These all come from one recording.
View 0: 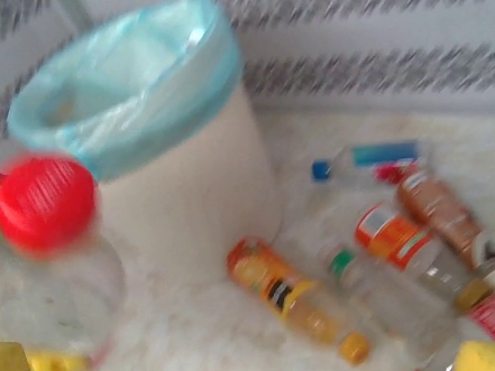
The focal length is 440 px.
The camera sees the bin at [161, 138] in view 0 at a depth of 43cm.
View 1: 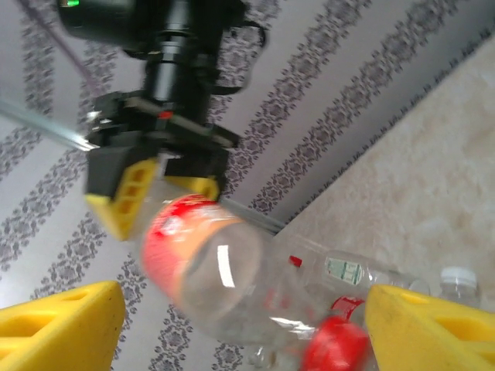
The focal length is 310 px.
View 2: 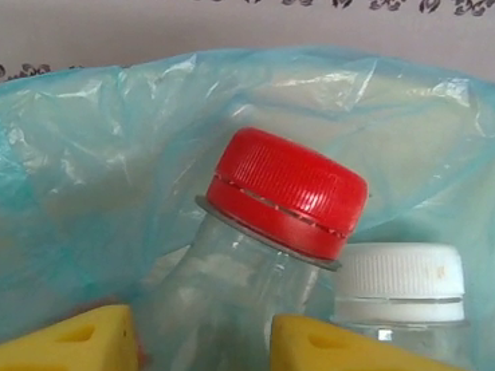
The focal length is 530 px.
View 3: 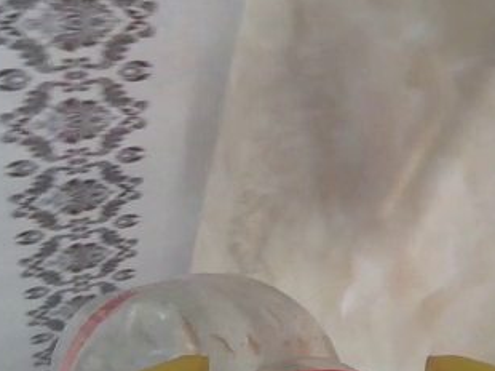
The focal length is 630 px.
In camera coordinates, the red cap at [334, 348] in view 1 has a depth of 12cm.
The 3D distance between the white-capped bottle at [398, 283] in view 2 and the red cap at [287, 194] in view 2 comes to 4cm.
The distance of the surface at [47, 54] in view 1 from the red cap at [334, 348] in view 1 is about 83cm.
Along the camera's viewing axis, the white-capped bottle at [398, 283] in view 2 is 12cm out.
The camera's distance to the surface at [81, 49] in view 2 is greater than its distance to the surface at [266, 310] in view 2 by 26cm.
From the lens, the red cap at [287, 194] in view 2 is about 10cm away.
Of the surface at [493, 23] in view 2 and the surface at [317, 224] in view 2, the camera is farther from the surface at [493, 23] in view 2.
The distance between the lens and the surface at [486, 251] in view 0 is 46cm.
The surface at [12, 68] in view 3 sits 29cm from the camera.
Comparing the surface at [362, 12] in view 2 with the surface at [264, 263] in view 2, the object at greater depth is the surface at [362, 12] in view 2.
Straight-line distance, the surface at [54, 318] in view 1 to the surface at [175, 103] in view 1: 17cm.
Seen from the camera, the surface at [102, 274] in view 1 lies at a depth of 68cm.
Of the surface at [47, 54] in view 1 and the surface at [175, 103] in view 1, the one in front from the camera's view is the surface at [175, 103] in view 1.
